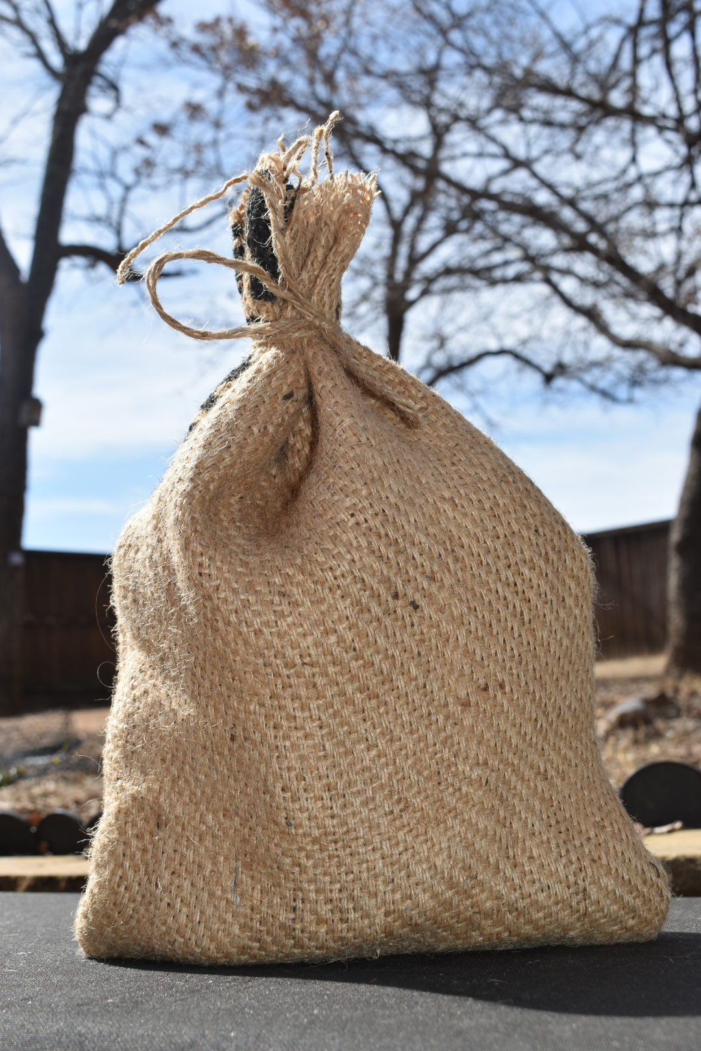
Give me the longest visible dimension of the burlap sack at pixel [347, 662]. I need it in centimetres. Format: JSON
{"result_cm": 25.5}

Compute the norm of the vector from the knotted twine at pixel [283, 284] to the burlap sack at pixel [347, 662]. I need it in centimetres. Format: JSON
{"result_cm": 14.0}

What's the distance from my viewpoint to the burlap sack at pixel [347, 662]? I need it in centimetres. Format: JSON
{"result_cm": 46.1}

